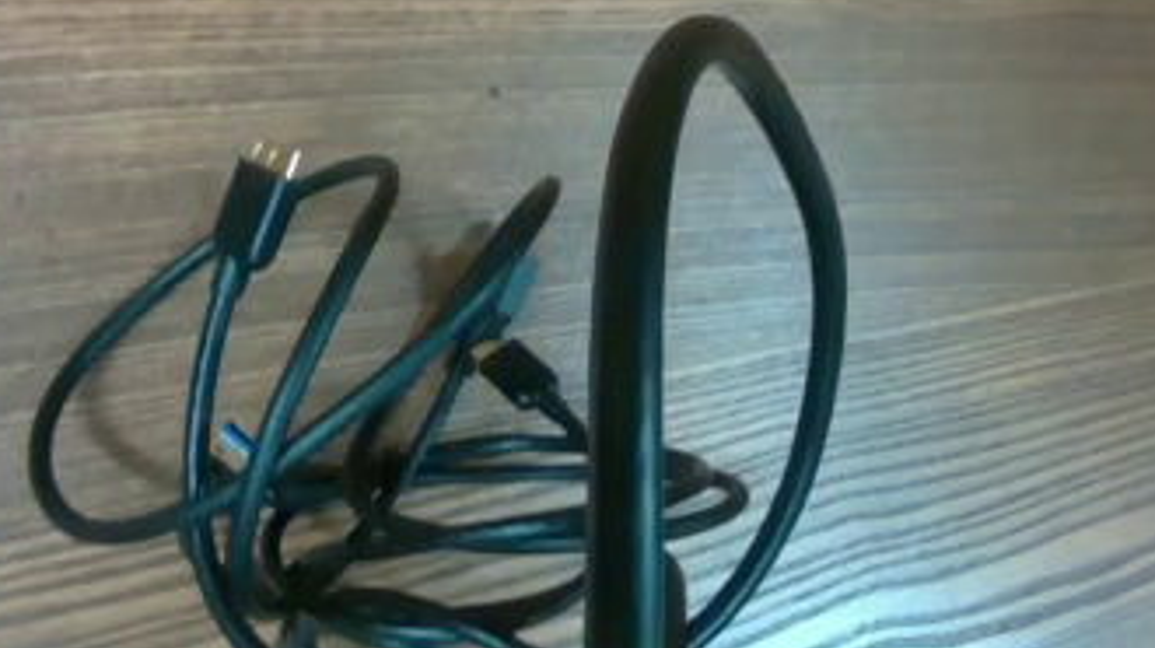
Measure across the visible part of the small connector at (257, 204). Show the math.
Physical span ≈ 3.5 cm
Opposite edges: (235, 265), (277, 153)
Span in the image = √((277 - 235)² + (265 - 153)²) = 120 px
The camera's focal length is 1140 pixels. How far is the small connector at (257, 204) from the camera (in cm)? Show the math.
Depth = focal length · physical span / span in the image = 1140 · 3.5 / 120 = 33.2 cm
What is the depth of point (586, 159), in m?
0.381
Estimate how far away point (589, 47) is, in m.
0.381
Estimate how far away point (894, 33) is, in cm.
44.3
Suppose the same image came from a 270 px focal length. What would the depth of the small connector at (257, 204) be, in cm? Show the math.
Depth = focal length · physical span / span in the image = 270 · 3.5 / 120 = 7.9 cm
